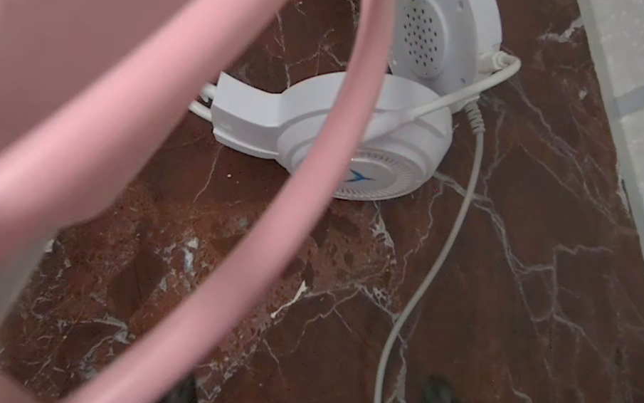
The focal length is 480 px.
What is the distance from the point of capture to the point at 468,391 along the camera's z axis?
0.317m

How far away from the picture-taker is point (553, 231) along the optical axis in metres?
0.368

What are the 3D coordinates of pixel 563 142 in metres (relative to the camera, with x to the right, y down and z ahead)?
(0.193, -0.047, 0.393)

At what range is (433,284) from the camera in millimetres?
324

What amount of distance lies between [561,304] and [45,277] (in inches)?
12.83

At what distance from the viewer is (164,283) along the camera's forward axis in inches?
10.46

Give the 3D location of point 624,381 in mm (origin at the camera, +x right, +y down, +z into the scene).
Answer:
(205, 111, 359)

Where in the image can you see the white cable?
(428,285)

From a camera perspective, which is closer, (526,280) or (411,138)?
(411,138)

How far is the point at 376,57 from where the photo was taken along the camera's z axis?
2.65 inches

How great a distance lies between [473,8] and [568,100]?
195mm

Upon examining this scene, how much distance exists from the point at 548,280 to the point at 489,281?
5.0 centimetres

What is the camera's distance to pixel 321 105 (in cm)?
22.4

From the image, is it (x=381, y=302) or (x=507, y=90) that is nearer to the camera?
(x=381, y=302)

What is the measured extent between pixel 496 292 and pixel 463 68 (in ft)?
0.476

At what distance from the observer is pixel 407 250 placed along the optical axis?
1.058ft

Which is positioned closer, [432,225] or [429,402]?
[429,402]

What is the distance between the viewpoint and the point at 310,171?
2.40 inches
